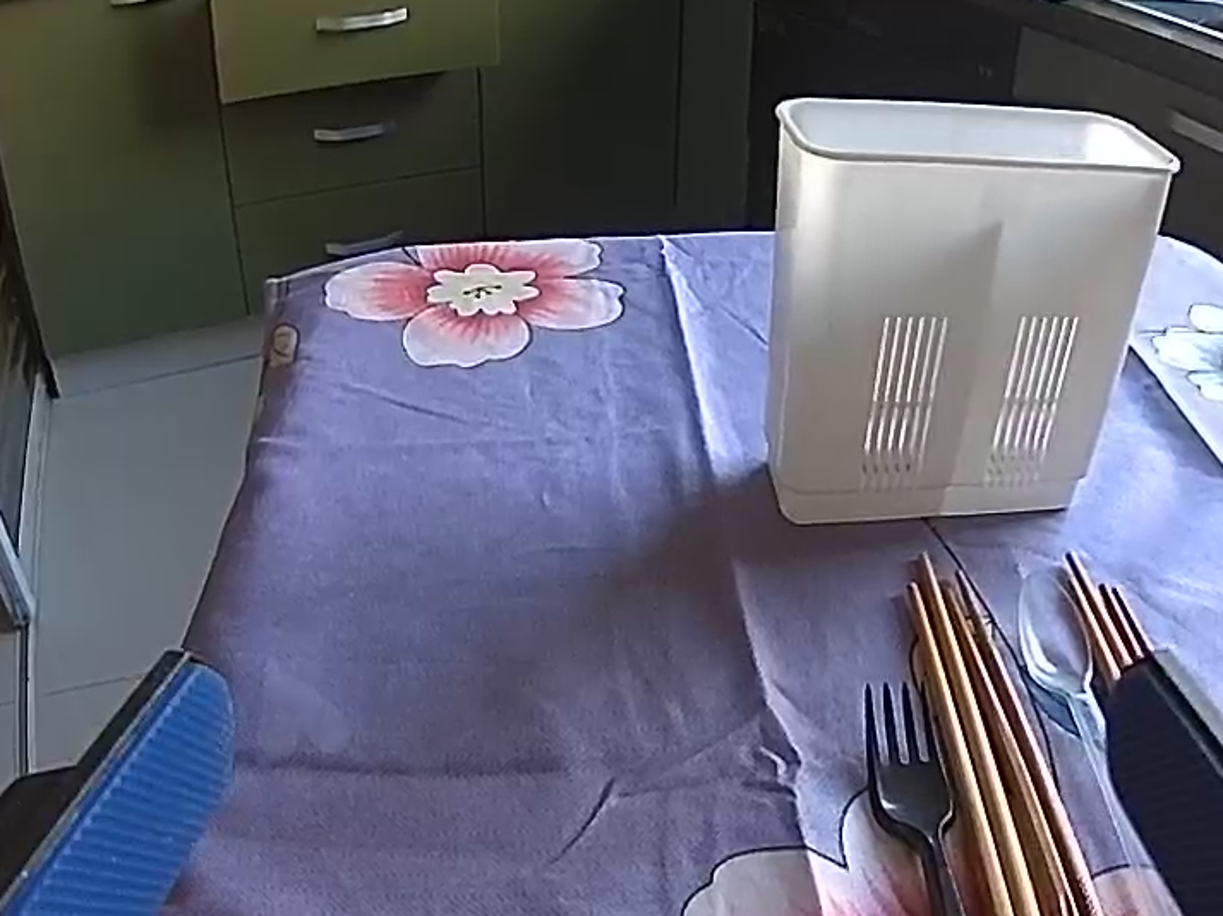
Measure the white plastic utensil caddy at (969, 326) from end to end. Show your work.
Actual size ~ 16.1 cm
Edges: (962, 512), (979, 107)
Size in the image = sqrt((979 - 962)**2 + (512 - 107)**2) = 405 px
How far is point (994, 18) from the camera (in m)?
1.194
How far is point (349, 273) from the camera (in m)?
0.604
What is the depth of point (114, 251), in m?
1.665
